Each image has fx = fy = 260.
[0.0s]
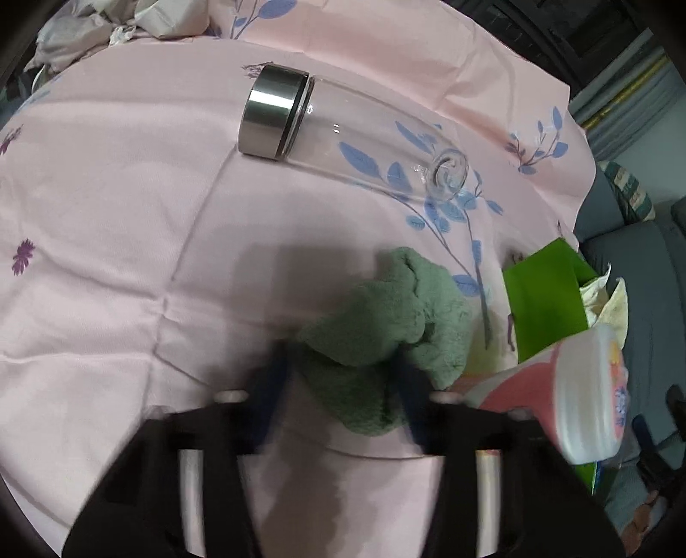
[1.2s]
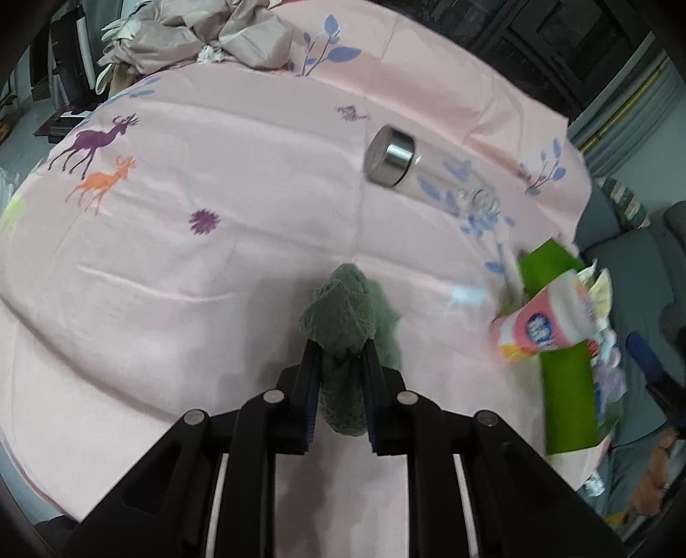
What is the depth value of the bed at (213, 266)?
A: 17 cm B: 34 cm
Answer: A
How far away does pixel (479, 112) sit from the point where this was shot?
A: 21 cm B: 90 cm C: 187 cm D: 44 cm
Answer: D
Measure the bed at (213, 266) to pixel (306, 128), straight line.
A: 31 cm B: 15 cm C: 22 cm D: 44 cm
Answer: C
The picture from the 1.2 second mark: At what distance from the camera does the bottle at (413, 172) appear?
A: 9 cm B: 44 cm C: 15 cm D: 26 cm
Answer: D
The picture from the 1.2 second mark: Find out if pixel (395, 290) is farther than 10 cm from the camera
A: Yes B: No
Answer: A
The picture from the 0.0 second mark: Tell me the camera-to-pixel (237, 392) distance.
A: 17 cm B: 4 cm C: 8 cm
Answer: C
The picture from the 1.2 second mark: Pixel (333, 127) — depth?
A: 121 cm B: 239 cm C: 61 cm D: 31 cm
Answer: D
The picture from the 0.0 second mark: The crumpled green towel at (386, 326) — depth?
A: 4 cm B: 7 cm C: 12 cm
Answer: C
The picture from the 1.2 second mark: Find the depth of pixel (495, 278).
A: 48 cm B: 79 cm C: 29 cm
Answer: C
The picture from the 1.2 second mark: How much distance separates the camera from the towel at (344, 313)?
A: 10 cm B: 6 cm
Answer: A
